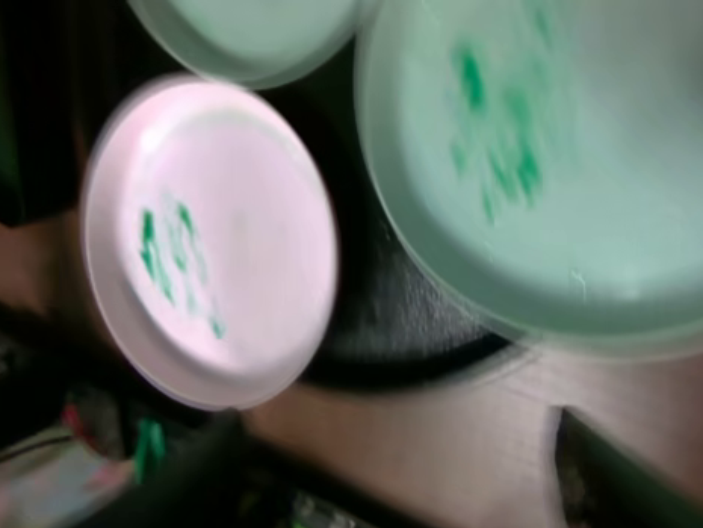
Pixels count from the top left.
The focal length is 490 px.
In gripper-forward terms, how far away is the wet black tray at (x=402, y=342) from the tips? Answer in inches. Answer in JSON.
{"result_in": 5.8}

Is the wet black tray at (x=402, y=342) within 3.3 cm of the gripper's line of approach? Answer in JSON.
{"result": false}

